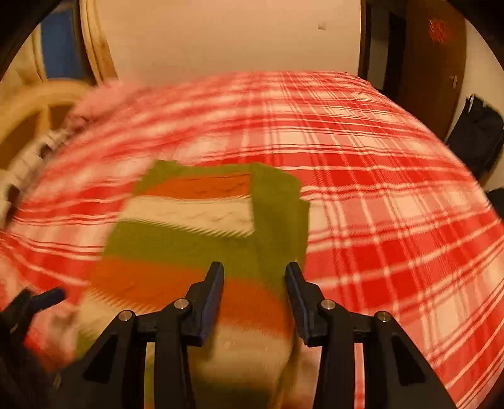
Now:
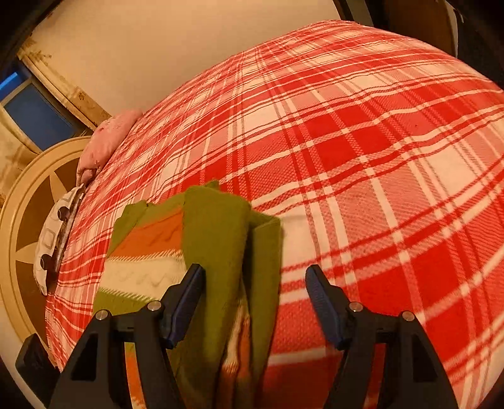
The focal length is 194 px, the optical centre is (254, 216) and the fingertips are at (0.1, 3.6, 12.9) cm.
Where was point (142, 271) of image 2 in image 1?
[194, 210]
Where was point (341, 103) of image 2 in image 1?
[349, 150]
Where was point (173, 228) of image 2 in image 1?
[236, 184]
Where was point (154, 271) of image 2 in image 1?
[214, 210]
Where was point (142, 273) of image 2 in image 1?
[194, 211]
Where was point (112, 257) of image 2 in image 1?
[144, 196]
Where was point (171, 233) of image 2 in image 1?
[234, 187]
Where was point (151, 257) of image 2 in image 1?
[209, 200]
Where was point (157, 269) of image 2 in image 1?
[217, 209]
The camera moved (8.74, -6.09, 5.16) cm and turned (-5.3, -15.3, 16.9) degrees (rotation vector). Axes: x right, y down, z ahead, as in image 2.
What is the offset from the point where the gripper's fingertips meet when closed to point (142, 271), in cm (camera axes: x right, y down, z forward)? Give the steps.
In image 1: (194, 210)
Lens distortion: too large to triangulate
Depth by eye: about 14.2 cm
Right of the camera: about -9.6 cm
Down from the camera: about 4.7 cm
From the fingertips = (right, down, depth) - fingertips = (-9.6, 4.7, 14.2) - (0.1, 3.6, 12.9) = (-9.7, 1.1, 1.3) cm
Between the fingers? no
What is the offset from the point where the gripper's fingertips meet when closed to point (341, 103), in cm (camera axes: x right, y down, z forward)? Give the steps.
In image 1: (349, 150)
Lens distortion: large, but it mostly cancels out here
With the camera's turn undone = (349, 150) rotated by (5.3, 15.3, -16.9) degrees = (397, 75)
Disparity in x = 397 - 341 = 56 px
Pixels from centre = 397 - 254 = 143 px
Depth = (focal length * move right - pixels from centre * move ahead) / disparity = (194 * 8.74 - 143 * 5.16) / 56 = (1695.56 - 737.88) / 56 = 957.68 / 56 = 17.1 cm
Right of the camera: about 9.6 cm
Down from the camera: about -12.5 cm
From the fingertips = (right, down, depth) - fingertips = (9.6, -12.5, 17.1) - (0.1, 3.6, 12.9) = (9.5, -16.1, 4.2) cm
Between the fingers? no
